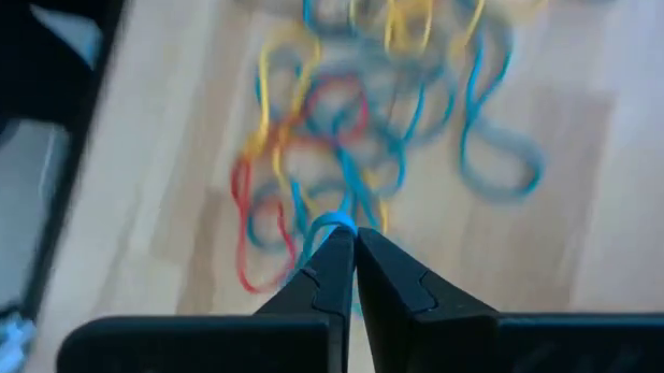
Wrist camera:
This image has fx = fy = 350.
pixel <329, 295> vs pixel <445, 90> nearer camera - Pixel <329, 295>
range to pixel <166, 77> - 21.0 cm
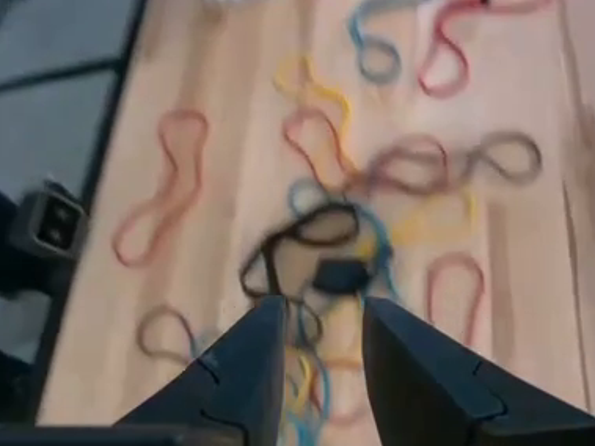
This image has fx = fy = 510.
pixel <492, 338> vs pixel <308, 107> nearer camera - Pixel <492, 338>
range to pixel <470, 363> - 7.5 cm
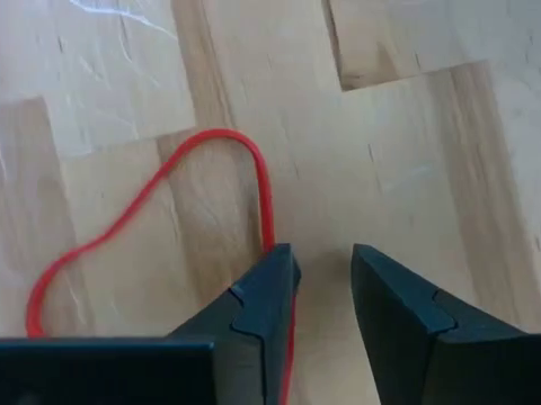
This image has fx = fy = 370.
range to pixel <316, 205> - 9.1 cm
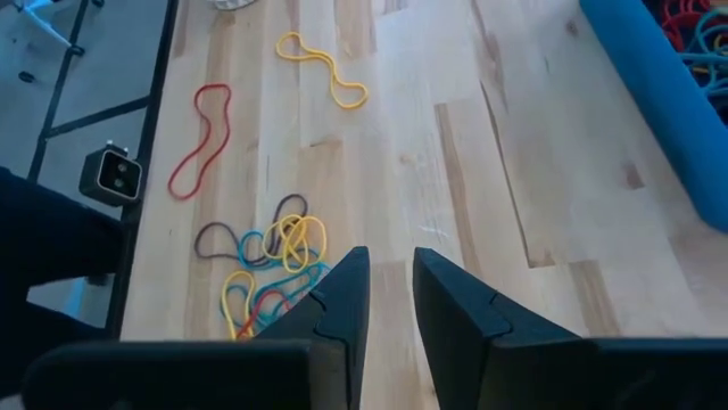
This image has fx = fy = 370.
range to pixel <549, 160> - 28.3 cm
